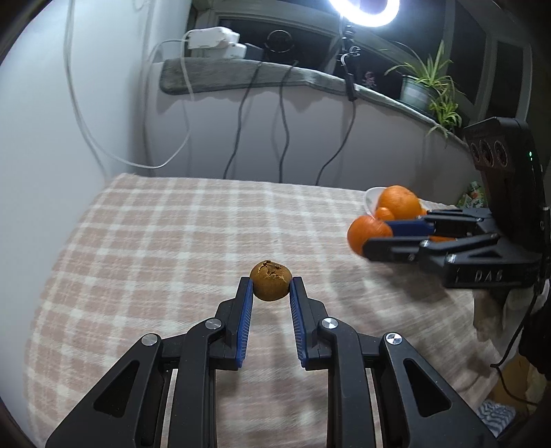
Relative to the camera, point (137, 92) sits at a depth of 0.31 m.
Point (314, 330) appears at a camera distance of 0.08 m.
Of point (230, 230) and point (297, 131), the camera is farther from point (297, 131).
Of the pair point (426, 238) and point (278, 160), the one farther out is point (278, 160).
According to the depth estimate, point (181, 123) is 0.40 m from the camera.
